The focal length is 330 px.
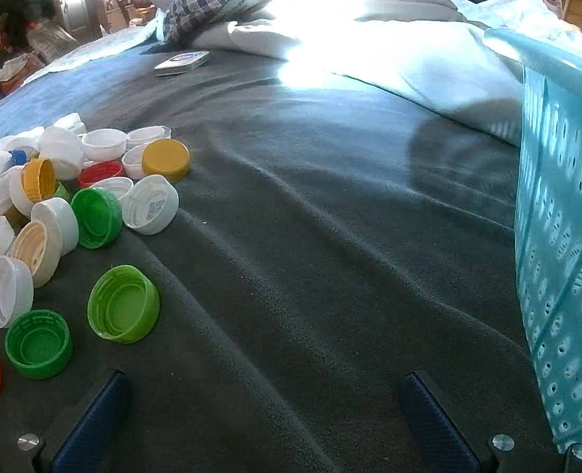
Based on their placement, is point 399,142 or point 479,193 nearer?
point 479,193

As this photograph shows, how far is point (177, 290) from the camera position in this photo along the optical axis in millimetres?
121

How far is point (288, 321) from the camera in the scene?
0.378 ft

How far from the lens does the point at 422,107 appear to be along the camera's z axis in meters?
0.320

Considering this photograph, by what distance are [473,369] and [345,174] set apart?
0.131 metres

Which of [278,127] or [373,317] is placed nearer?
[373,317]

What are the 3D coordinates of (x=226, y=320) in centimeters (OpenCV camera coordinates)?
(-2.3, 3.0, 11.4)

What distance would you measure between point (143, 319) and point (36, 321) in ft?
0.174

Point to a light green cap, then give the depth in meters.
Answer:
[124, 303], 0.114 meters

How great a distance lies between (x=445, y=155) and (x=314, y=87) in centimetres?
16.9

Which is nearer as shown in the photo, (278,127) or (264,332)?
(264,332)

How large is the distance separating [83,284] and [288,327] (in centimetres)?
9.2

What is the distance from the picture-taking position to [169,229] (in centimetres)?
14.9

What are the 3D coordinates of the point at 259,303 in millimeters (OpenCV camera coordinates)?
(-12, 25, 120)

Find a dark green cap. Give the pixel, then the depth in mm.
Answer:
[38, 343], 97 mm

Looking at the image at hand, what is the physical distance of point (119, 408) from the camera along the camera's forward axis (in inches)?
3.19

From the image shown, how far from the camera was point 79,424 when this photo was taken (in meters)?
0.061

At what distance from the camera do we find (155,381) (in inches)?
3.68

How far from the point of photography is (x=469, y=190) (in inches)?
7.78
